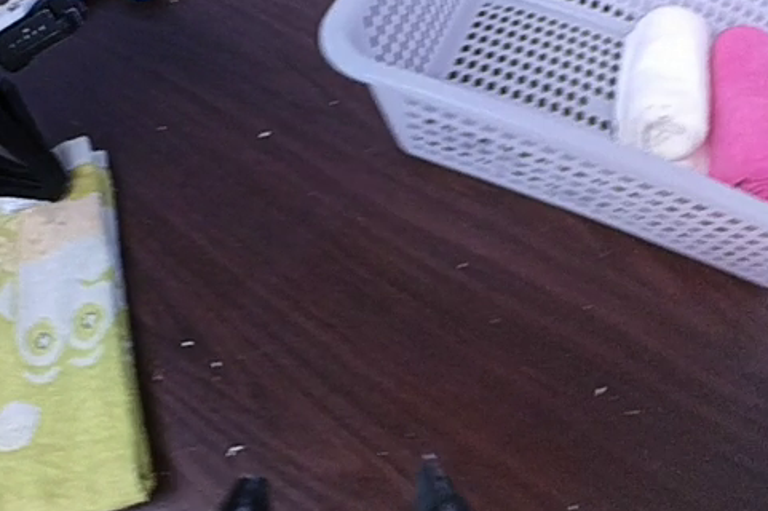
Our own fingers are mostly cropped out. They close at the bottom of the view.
Which way should you move, and how far in each direction, so you point directly at the cream roll at (665, 80)?
Options: 20.4 centimetres to the left; 4.7 centimetres down | 20.4 centimetres to the left; 4.7 centimetres up | 20.4 centimetres to the right; 4.7 centimetres up | 20.4 centimetres to the right; 4.7 centimetres down
-> 20.4 centimetres to the right; 4.7 centimetres up
Is the basket at (535, 160) rightward of where the gripper currently is?
Options: Yes | No
-> Yes
Lateral shift needed to align the end effector with the pink roll at (759, 110)?
Options: 26.1 centimetres to the left | 26.1 centimetres to the right
-> 26.1 centimetres to the right
how far is the basket at (535, 160) off the gripper line vertically in the hand cam
-> 0.5 centimetres up
From the hand camera, give the pink roll at (759, 110)'s vertical offset from the gripper centerline.
Options: 4.1 centimetres down | 4.1 centimetres up
-> 4.1 centimetres up
